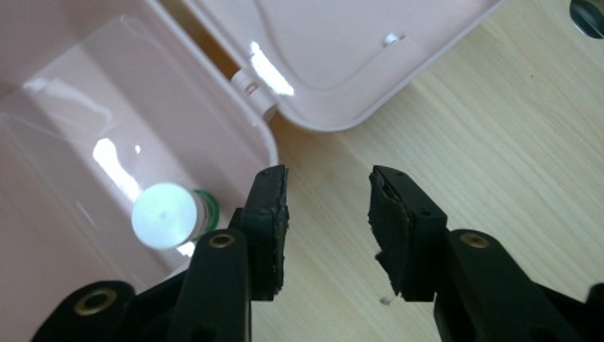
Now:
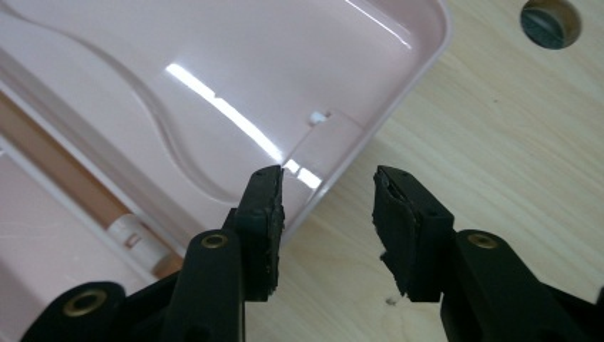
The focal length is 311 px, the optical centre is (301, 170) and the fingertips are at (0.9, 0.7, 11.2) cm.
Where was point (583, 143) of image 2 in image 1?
[602, 127]
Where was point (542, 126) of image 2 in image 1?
[568, 105]
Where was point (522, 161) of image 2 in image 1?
[545, 134]
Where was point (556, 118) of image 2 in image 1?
[582, 101]
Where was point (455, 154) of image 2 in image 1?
[485, 116]
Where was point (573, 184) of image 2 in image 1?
[586, 161]
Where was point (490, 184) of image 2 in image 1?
[513, 149]
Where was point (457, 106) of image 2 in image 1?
[495, 74]
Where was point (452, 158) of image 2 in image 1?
[481, 119]
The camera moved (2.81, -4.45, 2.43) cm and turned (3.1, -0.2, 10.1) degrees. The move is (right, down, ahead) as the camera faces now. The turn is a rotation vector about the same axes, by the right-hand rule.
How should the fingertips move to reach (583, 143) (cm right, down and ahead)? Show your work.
Same point in image 1: (602, 127)
Lens distortion: small
With the camera's turn undone = (602, 127) rotated by (-3.1, 0.2, -10.1) degrees = (590, 92)
Shift in y = 92 − 143 = -51 px
Pixels from centre = 92 − 170 = -78 px
Depth = (focal length × move down − pixels from centre × move ahead) / shift = (311 × (-4.45) − (-78) × 2.43) / (-51) = (-1383.95 − (-189.54)) / (-51) = -1194.41 / (-51) = 23.4 cm
Right of the camera ≈ 21.5 cm
Down from the camera ≈ -2.1 cm
Offset = (right, down, depth) − fingertips = (21.5, -2.1, 23.4) − (0.9, 0.7, 11.2) = (20.6, -2.8, 12.2) cm
Between the fingers? no
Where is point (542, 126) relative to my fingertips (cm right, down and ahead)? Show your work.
Same point in image 1: (568, 105)
Lens distortion: small
With the camera's turn undone = (568, 105) rotated by (-3.1, 0.2, -10.1) degrees = (552, 77)
Shift in y = 77 − 126 = -49 px
Pixels from centre = 77 − 170 = -93 px
Depth = (focal length × move down − pixels from centre × move ahead) / shift = (311 × (-4.45) − (-93) × 2.43) / (-49) = (-1383.95 − (-225.99)) / (-49) = -1157.96 / (-49) = 23.6 cm
Right of the camera ≈ 18.5 cm
Down from the camera ≈ -3.4 cm
Offset = (right, down, depth) − fingertips = (18.5, -3.4, 23.6) − (0.9, 0.7, 11.2) = (17.6, -4.1, 12.4) cm
Between the fingers? no
